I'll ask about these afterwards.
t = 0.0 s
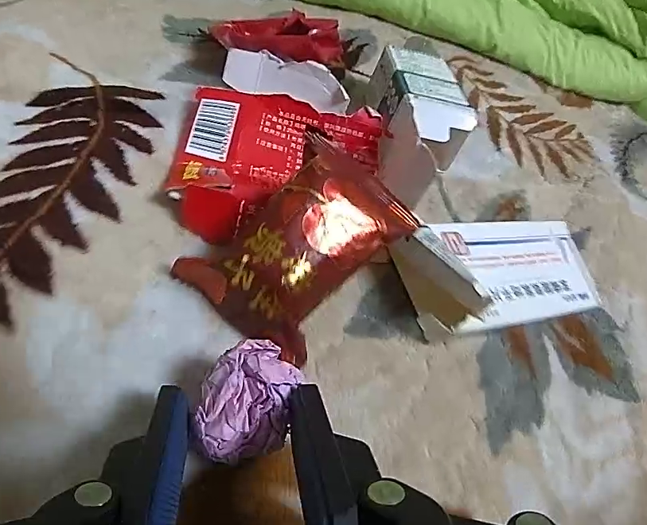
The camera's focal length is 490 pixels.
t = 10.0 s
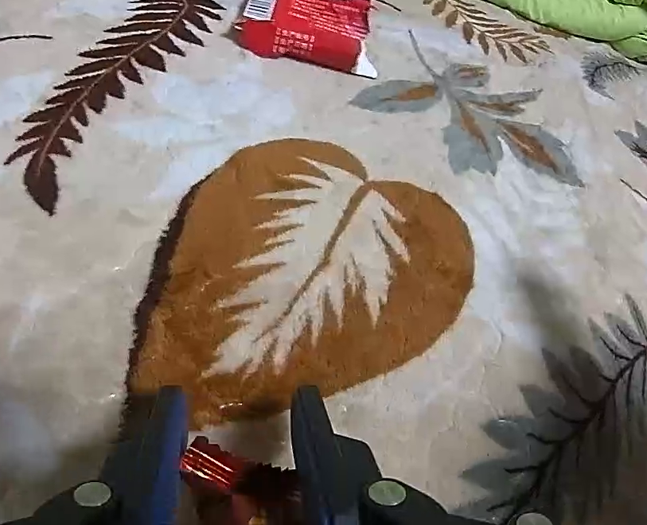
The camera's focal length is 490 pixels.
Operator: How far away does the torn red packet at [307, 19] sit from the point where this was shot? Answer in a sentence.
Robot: The distance between the lens and the torn red packet at [307, 19] is 29.6 cm.
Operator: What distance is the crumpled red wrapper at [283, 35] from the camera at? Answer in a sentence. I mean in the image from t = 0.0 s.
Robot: Measured from the camera, the crumpled red wrapper at [283, 35] is 21.9 cm away.
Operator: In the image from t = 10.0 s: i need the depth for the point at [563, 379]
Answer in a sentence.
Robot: The point at [563, 379] sits 17.8 cm from the camera.
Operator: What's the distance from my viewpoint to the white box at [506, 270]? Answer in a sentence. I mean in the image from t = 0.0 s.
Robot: Relative to the camera, the white box at [506, 270] sits at a depth of 20.3 cm.
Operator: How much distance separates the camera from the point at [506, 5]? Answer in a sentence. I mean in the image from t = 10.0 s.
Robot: Seen from the camera, the point at [506, 5] lies at a depth of 49.6 cm.
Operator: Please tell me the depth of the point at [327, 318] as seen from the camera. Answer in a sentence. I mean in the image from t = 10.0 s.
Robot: The point at [327, 318] has a depth from the camera of 16.3 cm.
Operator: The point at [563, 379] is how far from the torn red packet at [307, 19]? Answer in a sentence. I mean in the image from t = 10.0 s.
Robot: Measured point to point, the torn red packet at [307, 19] and the point at [563, 379] are 26.0 cm apart.
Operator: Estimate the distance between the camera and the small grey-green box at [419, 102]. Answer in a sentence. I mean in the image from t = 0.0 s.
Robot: The distance between the camera and the small grey-green box at [419, 102] comes out to 20.8 cm.
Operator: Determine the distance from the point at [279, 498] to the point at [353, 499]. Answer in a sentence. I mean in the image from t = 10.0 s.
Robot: A string stretched from the point at [279, 498] to the point at [353, 499] would measure 3.4 cm.
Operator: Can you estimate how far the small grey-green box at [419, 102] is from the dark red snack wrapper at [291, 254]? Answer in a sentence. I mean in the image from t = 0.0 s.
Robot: The distance of the dark red snack wrapper at [291, 254] from the small grey-green box at [419, 102] is about 10.9 cm.
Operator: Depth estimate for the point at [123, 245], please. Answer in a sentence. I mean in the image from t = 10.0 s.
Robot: Looking through the camera, the point at [123, 245] is about 15.5 cm away.
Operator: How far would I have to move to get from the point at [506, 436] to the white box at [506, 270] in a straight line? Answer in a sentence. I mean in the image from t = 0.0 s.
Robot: Between the point at [506, 436] and the white box at [506, 270], the distance is 7.2 cm.
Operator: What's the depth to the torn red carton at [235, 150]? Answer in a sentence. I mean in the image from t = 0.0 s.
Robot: Relative to the camera, the torn red carton at [235, 150] sits at a depth of 19.9 cm.
